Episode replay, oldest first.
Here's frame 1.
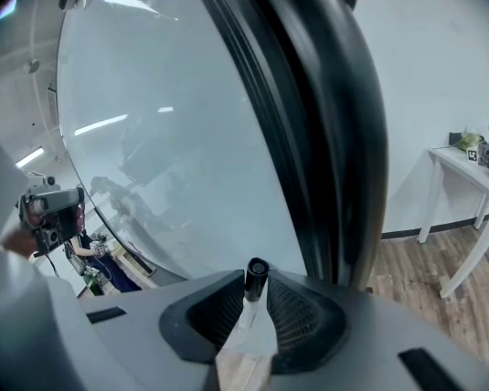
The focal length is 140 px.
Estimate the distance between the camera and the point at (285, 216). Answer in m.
roughly 0.076 m
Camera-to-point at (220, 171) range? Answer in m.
roughly 0.080 m
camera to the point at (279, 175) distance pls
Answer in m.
roughly 0.063 m
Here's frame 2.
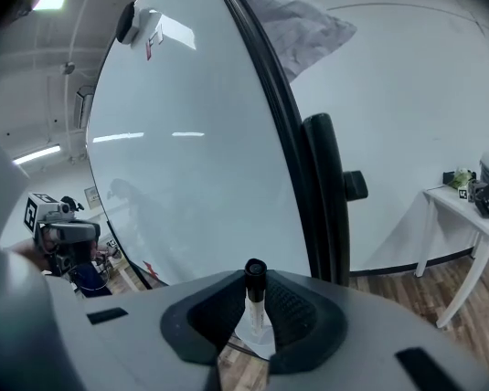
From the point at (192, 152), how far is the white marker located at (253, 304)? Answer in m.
roughly 0.178 m
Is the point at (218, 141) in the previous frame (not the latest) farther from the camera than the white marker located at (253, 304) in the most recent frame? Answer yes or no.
no
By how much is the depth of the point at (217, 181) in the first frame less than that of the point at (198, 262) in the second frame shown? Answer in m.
0.159 m
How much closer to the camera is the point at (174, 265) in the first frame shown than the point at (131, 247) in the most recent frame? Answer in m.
0.288 m
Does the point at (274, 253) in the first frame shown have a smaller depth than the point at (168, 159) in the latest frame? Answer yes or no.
yes
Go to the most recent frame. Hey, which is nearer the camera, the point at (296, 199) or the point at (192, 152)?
the point at (296, 199)
